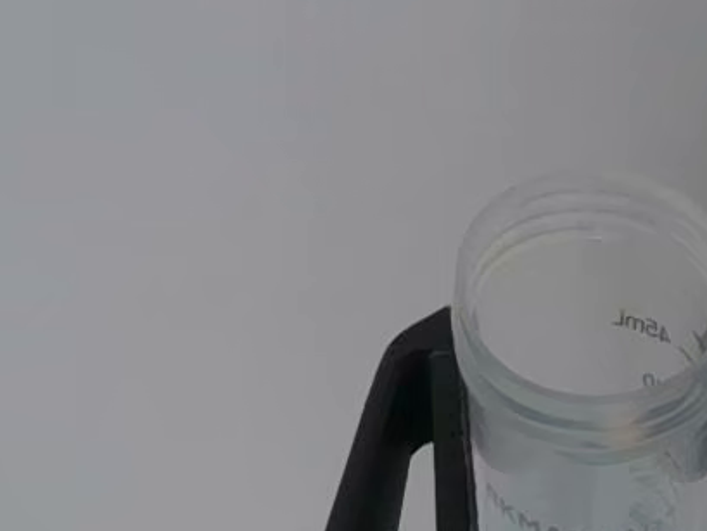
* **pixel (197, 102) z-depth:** 33.4 cm.
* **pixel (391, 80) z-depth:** 35.2 cm.
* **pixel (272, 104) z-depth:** 34.2 cm.
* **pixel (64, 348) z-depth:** 33.2 cm.
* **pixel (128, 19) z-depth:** 32.5 cm.
